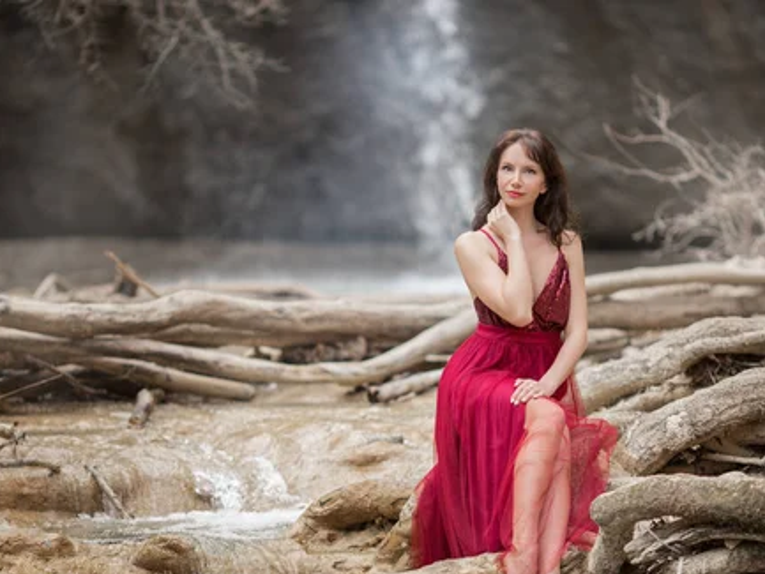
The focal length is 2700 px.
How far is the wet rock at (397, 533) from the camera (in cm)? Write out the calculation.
Edges: (409, 497), (399, 568)
Physical span ≈ 27.6 cm
Apparent span = √((409 - 399)² + (568 - 497)²) = 72 px
Depth = focal length · physical span / apparent span = 2700 · 27.6 / 72 = 1035.0 cm
